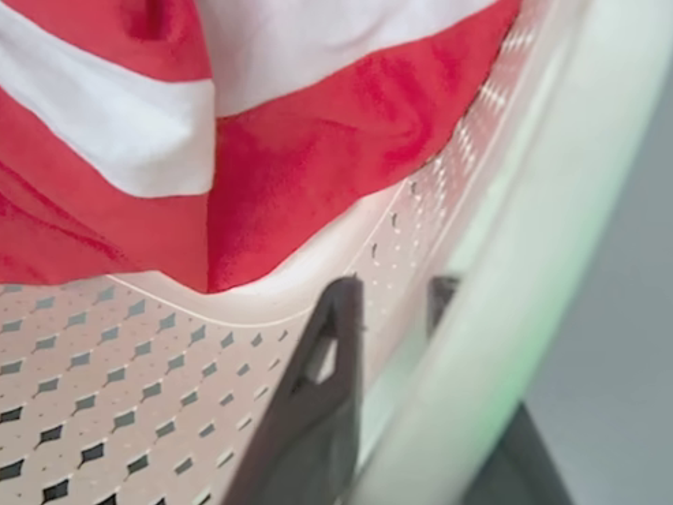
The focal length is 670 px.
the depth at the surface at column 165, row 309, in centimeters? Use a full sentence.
The surface at column 165, row 309 is at a depth of 21.5 cm.

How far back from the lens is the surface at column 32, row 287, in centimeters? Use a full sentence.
Looking through the camera, the surface at column 32, row 287 is about 21.0 cm away.

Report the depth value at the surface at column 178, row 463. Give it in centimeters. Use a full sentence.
In camera coordinates, the surface at column 178, row 463 has a depth of 17.8 cm.

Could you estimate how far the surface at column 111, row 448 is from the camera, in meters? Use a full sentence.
The distance from the camera to the surface at column 111, row 448 is 0.178 m.

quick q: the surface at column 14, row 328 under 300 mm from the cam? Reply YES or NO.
YES

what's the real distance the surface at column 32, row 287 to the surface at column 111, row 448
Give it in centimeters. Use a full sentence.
The estimated distance from the surface at column 111, row 448 to the surface at column 32, row 287 is 6.1 cm.

